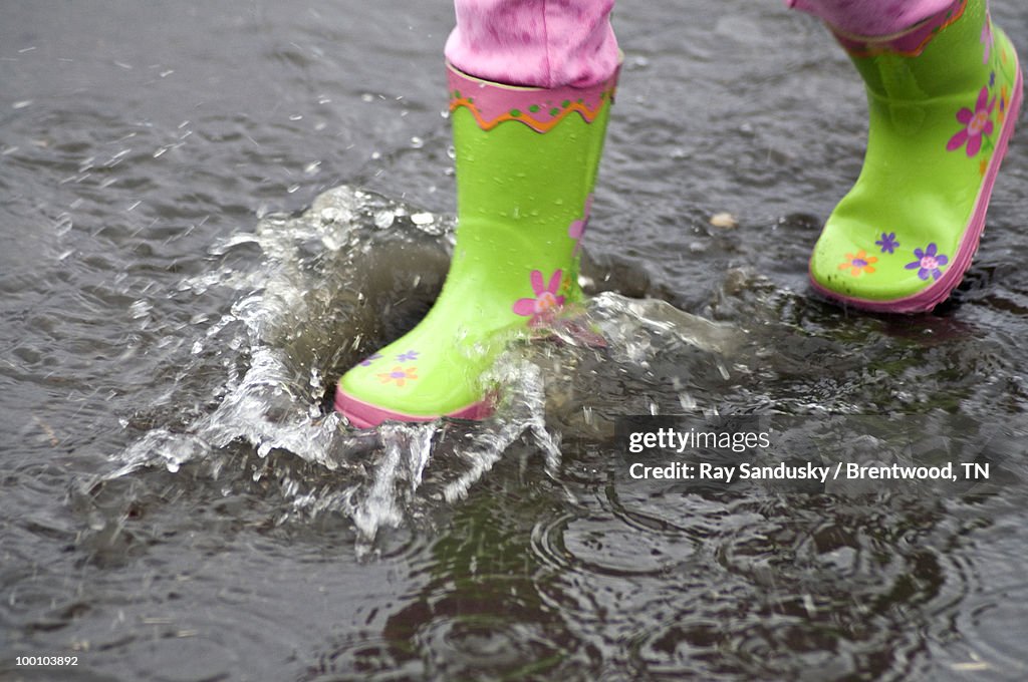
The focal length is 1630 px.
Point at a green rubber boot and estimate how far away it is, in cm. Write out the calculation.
Pixel: (493, 248)
Endpoints: (413, 420), (569, 87)
Apparent size = sqrt((569 - 413)^2 + (420 - 87)^2) = 368 px
Real size ≈ 23.5 cm
Distance = focal length * real size / apparent size = 1630 * 23.5 / 368 = 104.1 cm
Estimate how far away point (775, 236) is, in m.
1.29
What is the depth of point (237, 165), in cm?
137.9
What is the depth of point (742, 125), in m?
1.50
